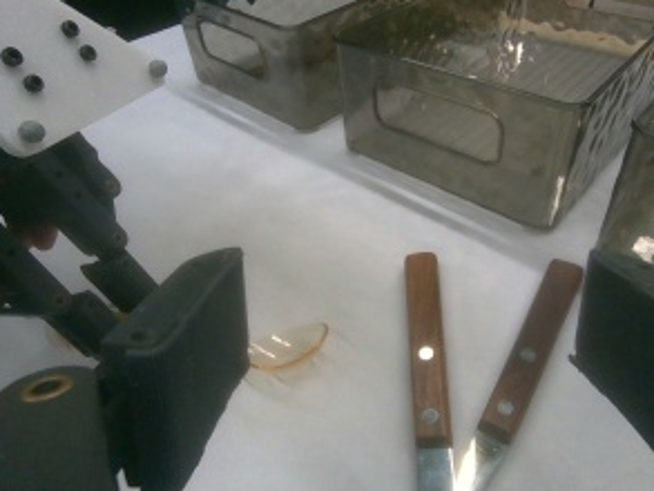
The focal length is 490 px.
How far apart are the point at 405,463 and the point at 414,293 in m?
0.07

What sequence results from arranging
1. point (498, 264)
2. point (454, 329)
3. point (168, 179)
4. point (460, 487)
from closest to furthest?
point (460, 487), point (454, 329), point (498, 264), point (168, 179)

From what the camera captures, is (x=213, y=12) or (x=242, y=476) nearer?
(x=242, y=476)

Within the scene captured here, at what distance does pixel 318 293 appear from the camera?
243 millimetres

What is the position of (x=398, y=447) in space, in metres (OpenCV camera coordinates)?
(0.027, 0.076, 0.182)

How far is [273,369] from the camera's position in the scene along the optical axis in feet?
0.70

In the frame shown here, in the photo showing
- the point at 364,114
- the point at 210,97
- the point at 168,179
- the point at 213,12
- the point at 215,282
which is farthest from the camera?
the point at 210,97

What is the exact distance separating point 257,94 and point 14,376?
0.24 m

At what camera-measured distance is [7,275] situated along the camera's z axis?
0.17 metres

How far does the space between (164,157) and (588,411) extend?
0.30 metres

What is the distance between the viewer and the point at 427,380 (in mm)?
189

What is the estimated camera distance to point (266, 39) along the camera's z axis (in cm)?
32.5

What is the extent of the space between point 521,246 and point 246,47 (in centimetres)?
23.5

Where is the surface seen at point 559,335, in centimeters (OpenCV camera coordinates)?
(10.3, 4.0, 20.7)

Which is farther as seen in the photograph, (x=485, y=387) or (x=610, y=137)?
(x=610, y=137)

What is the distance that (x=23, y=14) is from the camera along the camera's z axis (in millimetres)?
136

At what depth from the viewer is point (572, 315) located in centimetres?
21.4

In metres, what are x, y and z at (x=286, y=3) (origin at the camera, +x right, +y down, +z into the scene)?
(-0.037, -0.232, 0.467)

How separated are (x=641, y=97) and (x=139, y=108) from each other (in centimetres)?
37.1

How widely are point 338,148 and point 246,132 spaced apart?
0.08 meters

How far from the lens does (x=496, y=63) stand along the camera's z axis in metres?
0.41

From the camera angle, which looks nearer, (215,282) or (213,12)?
(215,282)

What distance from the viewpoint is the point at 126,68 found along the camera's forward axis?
15.5 centimetres
